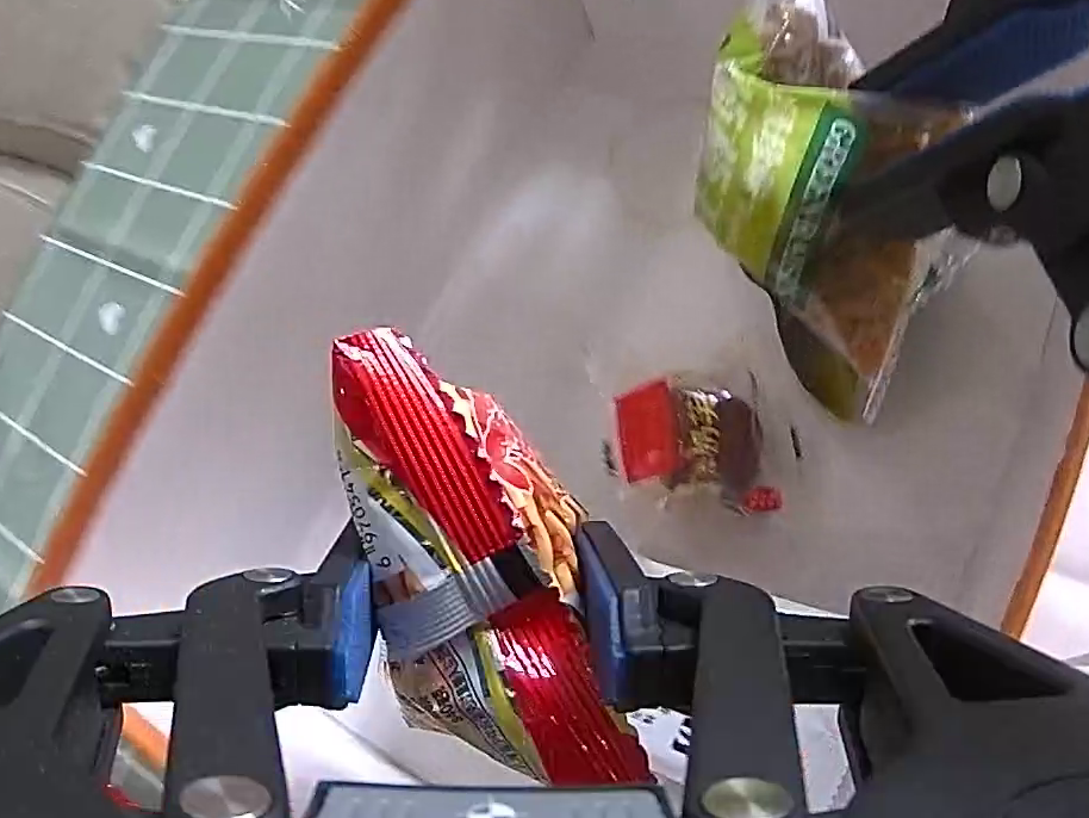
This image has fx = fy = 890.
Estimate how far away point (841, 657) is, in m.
0.088
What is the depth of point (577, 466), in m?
0.290
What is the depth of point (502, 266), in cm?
32.8
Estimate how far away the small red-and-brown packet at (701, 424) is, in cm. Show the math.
Physical span ~ 2.8 cm
Endpoints: (688, 485), (710, 389)
Apparent span = sqrt((710 - 688)**2 + (485 - 389)**2) = 98 px
Depth = focal length * physical span / apparent span = 890 * 2.8 / 98 = 25.4 cm
